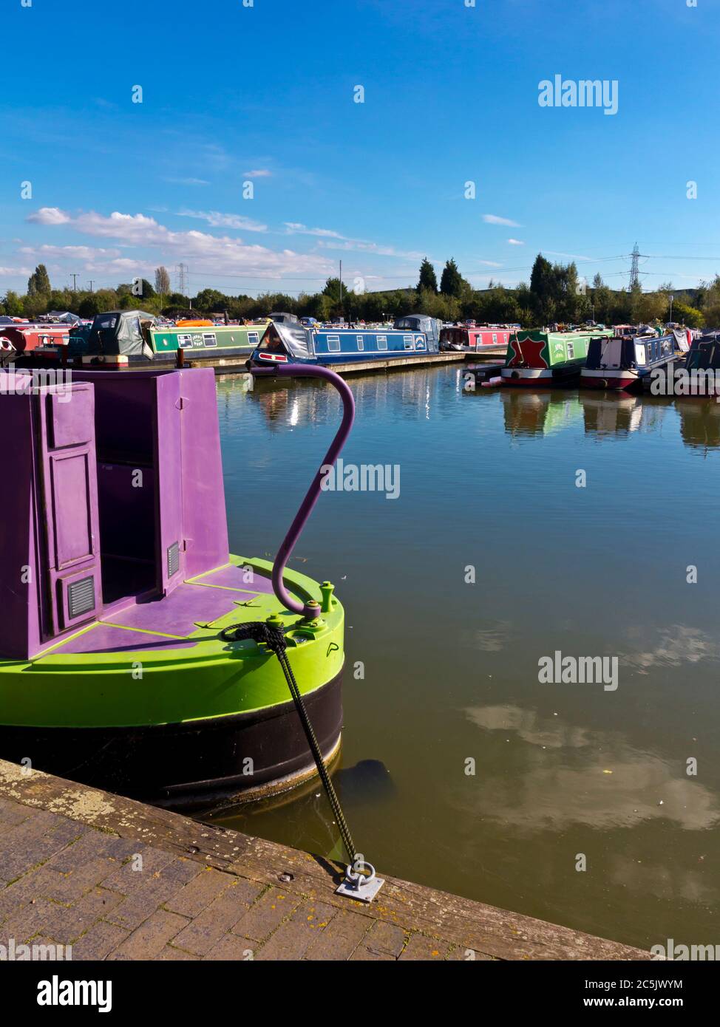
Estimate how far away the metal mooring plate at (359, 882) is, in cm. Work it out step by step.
Endpoints: (361, 856), (342, 896)
True size ≈ 20.3 cm
Size in pixels = √((361 − 342)² + (896 − 856)²) = 44 px
Focal length ≈ 780 px
Depth = focal length × true size ÷ size in pixels = 780 × 20.3 ÷ 44 = 359.9 cm
